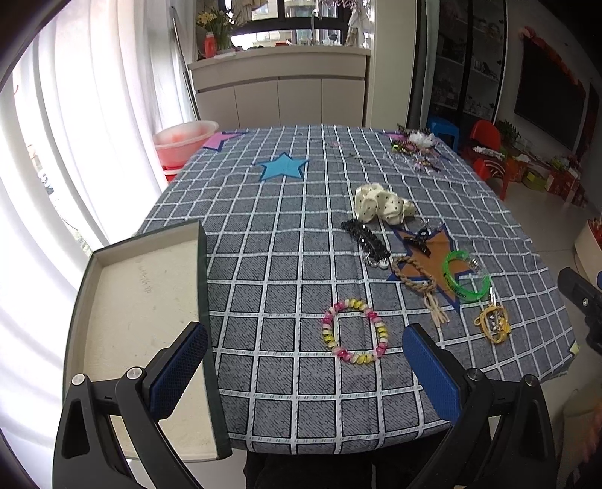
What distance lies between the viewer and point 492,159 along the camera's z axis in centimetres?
118.2

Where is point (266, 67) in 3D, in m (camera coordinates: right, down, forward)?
(-0.236, -1.217, 1.103)

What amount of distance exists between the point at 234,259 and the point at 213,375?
15.3 centimetres

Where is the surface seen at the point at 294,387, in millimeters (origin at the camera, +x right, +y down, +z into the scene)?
(-9, 120, 192)

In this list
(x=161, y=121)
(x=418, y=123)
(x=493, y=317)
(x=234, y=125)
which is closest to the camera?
(x=493, y=317)

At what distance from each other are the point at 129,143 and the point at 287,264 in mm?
927

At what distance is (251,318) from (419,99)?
164.7 cm

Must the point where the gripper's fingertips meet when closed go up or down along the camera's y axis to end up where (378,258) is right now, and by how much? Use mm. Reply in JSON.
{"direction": "up", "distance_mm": 34}

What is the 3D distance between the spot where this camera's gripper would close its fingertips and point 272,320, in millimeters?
117

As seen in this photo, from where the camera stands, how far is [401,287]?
25.9 cm

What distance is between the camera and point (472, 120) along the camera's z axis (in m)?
1.391

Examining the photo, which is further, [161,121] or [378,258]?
[161,121]

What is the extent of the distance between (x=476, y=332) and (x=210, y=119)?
1.783m

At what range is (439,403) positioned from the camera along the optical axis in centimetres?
6.1

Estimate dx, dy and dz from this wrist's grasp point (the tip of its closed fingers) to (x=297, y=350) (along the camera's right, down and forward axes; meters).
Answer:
(-0.006, 0.057, 0.085)

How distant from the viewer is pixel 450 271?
0.891 feet

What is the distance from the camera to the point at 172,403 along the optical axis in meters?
0.063

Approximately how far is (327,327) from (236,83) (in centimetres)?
161.7

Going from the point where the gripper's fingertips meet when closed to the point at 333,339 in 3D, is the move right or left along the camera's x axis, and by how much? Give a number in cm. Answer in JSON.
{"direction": "right", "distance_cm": 2.9}

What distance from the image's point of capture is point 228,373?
7.83 inches

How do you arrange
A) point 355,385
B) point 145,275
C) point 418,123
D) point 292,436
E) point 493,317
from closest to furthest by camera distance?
point 292,436 → point 355,385 → point 493,317 → point 145,275 → point 418,123

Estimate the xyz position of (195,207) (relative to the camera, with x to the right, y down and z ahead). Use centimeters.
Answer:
(-19.1, -8.9, 37.5)

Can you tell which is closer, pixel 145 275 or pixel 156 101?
pixel 145 275

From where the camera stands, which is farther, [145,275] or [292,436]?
[145,275]

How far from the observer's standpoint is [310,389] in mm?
190

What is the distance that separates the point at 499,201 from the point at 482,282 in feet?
0.949

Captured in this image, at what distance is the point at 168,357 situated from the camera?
0.072 meters
